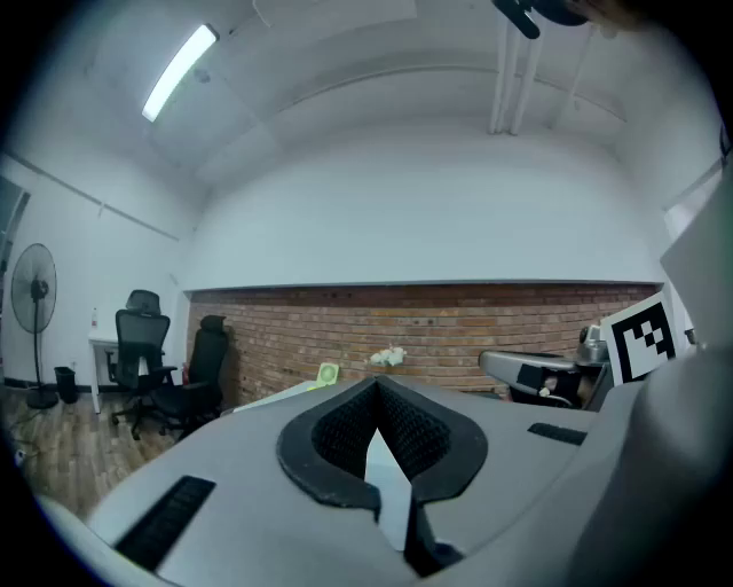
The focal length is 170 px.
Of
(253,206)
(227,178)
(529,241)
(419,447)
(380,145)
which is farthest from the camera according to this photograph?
(227,178)

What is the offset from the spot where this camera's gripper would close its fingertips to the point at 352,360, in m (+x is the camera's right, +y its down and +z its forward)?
(-0.137, 0.392, 0.967)

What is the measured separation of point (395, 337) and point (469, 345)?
44.1 cm

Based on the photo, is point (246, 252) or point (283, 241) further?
point (246, 252)

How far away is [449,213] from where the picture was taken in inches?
37.47

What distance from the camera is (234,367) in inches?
52.61

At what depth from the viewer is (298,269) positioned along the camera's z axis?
1.156m

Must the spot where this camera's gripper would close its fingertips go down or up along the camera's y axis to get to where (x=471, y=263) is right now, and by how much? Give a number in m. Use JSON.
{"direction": "up", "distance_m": 0.211}

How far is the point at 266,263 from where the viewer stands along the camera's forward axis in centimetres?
126.3

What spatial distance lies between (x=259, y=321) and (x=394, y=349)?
1177mm

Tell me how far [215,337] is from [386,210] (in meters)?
1.800

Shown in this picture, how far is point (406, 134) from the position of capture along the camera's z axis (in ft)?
3.844

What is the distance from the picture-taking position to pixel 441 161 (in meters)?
1.037

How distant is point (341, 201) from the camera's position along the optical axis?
117.7cm

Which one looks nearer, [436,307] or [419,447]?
[419,447]

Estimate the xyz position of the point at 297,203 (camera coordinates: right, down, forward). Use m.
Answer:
(-0.630, -0.744, 1.304)

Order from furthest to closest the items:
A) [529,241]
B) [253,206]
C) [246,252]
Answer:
[253,206], [246,252], [529,241]

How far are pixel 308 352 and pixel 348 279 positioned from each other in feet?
2.012

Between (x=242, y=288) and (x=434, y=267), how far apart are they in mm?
1581

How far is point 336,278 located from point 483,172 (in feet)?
4.089

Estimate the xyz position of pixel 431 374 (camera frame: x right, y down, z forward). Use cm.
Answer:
(34.7, 48.6, 94.0)

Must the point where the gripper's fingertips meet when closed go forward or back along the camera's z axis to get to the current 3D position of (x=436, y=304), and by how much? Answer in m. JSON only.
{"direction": "forward", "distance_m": 0.906}

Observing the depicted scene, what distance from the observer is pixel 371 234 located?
1058 mm

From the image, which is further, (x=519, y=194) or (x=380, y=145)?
(x=380, y=145)

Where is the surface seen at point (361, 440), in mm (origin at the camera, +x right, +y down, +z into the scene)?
(-6, 88, 84)

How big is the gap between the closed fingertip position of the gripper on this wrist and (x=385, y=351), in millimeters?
883

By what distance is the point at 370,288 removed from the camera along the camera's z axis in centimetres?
114.6
